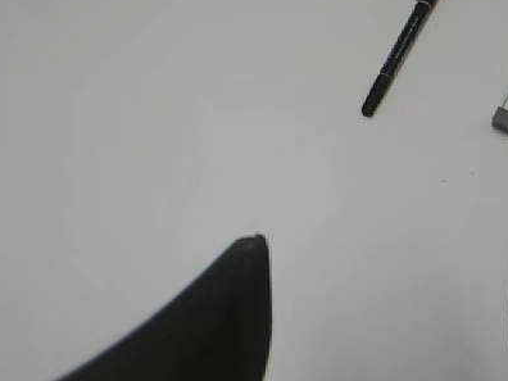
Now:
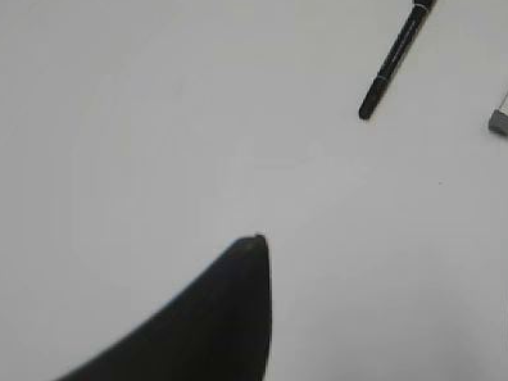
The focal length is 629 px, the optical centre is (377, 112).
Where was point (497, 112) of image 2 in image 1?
[500, 109]
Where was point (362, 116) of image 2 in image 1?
[365, 113]
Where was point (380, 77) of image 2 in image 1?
[383, 74]
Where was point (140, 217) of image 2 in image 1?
[143, 215]
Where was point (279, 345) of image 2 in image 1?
[282, 343]
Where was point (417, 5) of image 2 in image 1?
[420, 2]
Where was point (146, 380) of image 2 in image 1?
on the gripper
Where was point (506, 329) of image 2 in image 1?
out of view
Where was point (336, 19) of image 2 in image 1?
[339, 16]
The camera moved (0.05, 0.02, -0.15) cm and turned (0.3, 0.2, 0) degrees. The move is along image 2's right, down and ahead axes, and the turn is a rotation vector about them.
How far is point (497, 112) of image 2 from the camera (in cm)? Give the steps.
Match in image 1: (500, 109)
Lens distortion: small
Without the rotation = (500, 109) rotated by (-0.3, -0.2, 0) degrees = (498, 112)
Disparity in x = 498 − 497 = 1 px, too small to triangulate
Estimated depth ≈ 38.3 cm
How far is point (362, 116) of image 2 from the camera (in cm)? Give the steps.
Match in image 1: (365, 113)
Lens distortion: small
Without the rotation = (365, 113) rotated by (-0.3, -0.2, 0) degrees = (363, 116)
Disparity in x = 363 − 362 = 1 px, too small to triangulate
Estimated depth ≈ 38.4 cm
